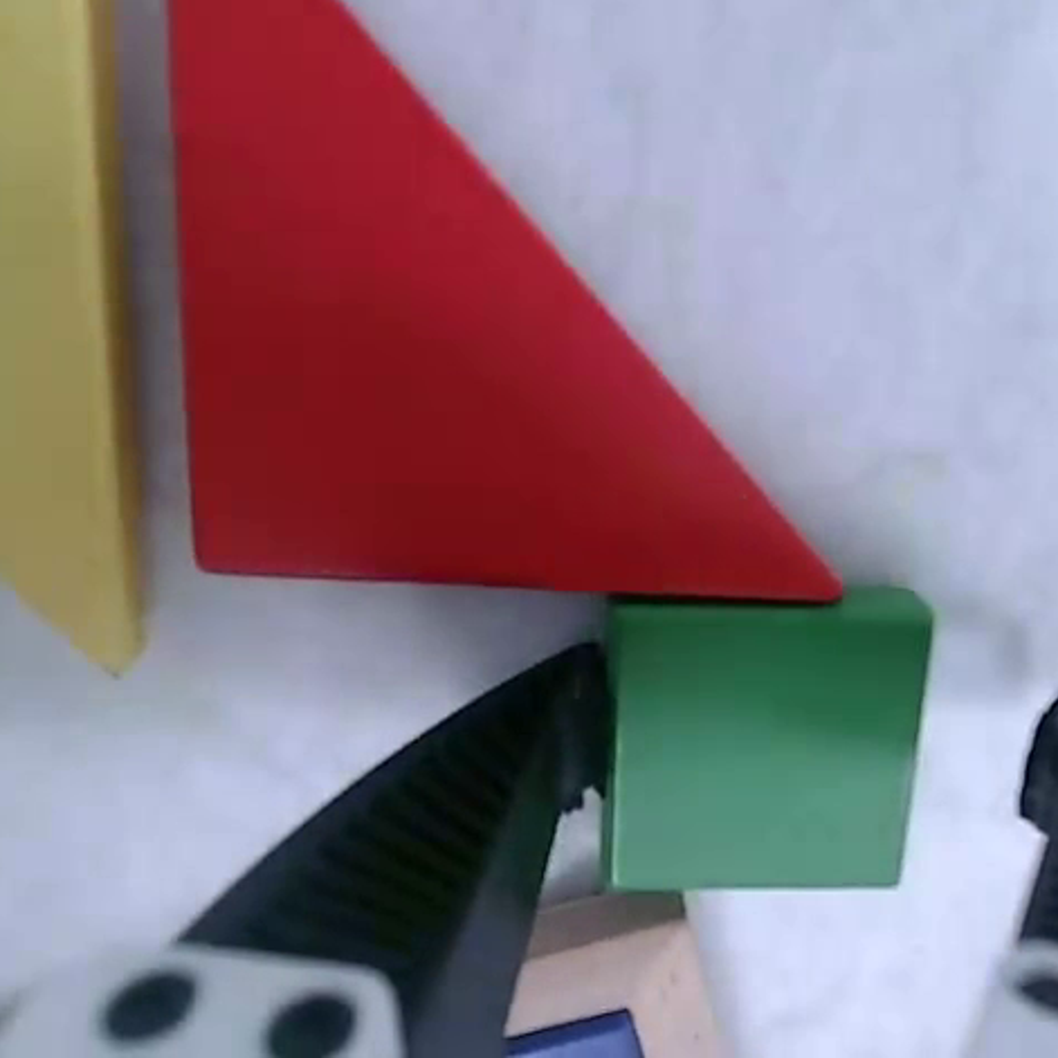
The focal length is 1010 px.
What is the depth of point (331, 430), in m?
0.107
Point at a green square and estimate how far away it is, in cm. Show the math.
Position in the image: (764, 744)
Edges: (614, 739), (917, 739)
Span in the image = 917 - 614 = 303 px
Real span ~ 3.5 cm
Distance from the camera = focal length * real span / span in the image = 1010 * 3.5 / 303 = 11.7 cm
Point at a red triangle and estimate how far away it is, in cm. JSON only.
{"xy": [380, 362], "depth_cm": 10.6}
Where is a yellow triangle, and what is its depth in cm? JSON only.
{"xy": [23, 295], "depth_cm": 9.9}
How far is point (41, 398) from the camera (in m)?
0.101
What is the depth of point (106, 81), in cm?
9.7
